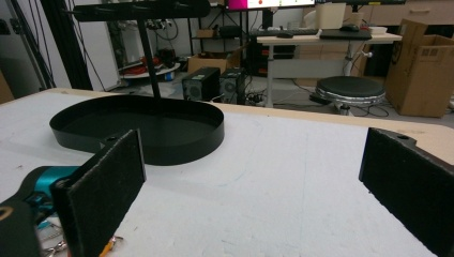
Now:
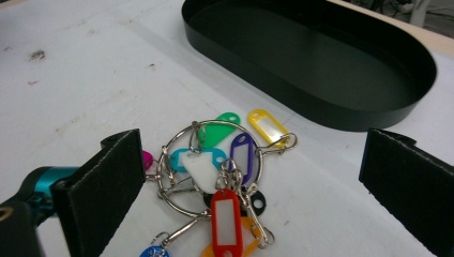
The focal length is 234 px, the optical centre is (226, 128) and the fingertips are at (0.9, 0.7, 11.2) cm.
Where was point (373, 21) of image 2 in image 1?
[193, 103]
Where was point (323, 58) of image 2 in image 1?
[168, 130]
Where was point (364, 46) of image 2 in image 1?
[194, 118]
